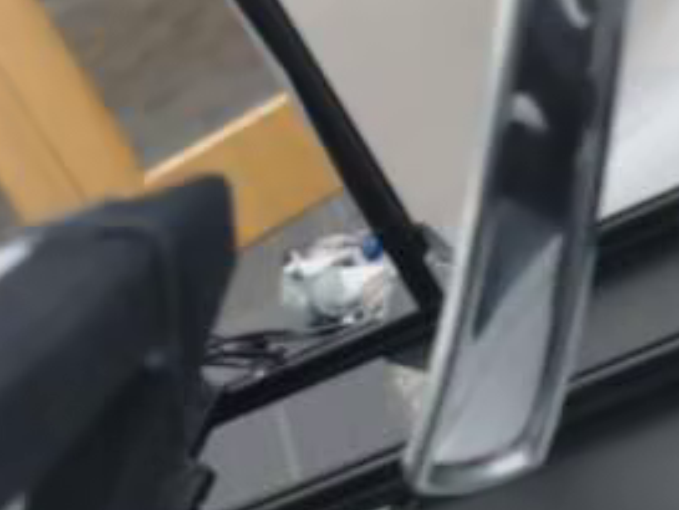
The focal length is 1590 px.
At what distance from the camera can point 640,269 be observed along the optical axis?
34.47 inches

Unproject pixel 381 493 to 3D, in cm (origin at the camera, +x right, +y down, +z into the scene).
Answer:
(2.2, 12.1, 80.6)

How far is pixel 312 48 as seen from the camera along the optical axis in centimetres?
93.1

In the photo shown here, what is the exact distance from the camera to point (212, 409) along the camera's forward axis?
3.297 ft

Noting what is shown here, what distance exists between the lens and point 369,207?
36.83 inches

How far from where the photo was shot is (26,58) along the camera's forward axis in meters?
4.02

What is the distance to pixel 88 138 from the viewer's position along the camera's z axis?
4.10 meters

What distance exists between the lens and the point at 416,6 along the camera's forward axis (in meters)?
0.94

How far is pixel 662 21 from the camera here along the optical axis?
101.6 centimetres

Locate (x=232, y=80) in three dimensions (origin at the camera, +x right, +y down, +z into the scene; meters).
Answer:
(-0.287, -0.469, 4.272)

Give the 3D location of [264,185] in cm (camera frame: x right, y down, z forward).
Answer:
(-19.8, -18.6, 423.8)

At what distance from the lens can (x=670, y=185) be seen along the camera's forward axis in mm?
939
